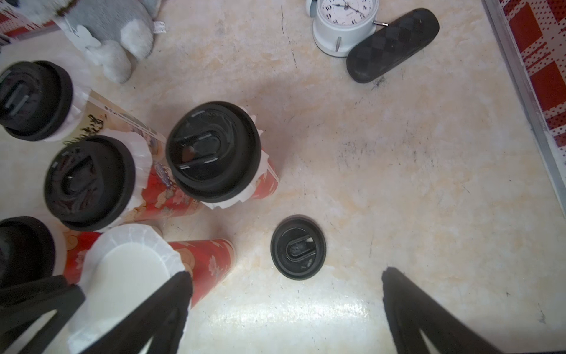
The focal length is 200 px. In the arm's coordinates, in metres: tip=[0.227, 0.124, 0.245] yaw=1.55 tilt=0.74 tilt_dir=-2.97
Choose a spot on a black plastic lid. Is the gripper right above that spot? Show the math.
Black plastic lid: at (297, 241)
Going straight down, the gripper lands at: (310, 248)
Gap right in the picture ≈ -0.020 m
Gap up in the picture ≈ 0.009 m
Picture right, in the arm's axes = (cos(yaw), sin(yaw)) = (cos(1.55), sin(1.55)) = (0.021, 1.000)
Picture up, in the arm's axes = (-sin(yaw), cos(yaw)) = (-1.000, 0.021)
Move = gap right × picture right + gap up × picture up = -0.020 × (0.021, 1.000) + 0.009 × (-1.000, 0.021) = (-0.009, -0.020) m
Goal = tip + move = (0.227, 0.124) + (-0.009, -0.020) = (0.218, 0.104) m
Length of the move = √((-0.009)² + (-0.020)²) = 0.022 m
Lined up (within 0.02 m)? 0.022 ≥ 0.02, so no
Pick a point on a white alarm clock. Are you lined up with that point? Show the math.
White alarm clock: at (342, 24)
Going straight down, the gripper lands at: (310, 248)
Gap right in the picture ≈ 0.065 m
Gap up in the picture ≈ 0.343 m
Picture right, in the arm's axes = (cos(yaw), sin(yaw)) = (cos(1.55), sin(1.55)) = (0.021, 1.000)
Picture up, in the arm's axes = (-sin(yaw), cos(yaw)) = (-1.000, 0.021)
Move = gap right × picture right + gap up × picture up = 0.065 × (0.021, 1.000) + 0.343 × (-1.000, 0.021) = (-0.342, 0.072) m
Goal = tip + move = (0.227, 0.124) + (-0.342, 0.072) = (-0.115, 0.196) m
Length of the move = √((-0.342)² + 0.072²) = 0.349 m
Lined up (within 0.02 m)? 0.349 ≥ 0.02, so no
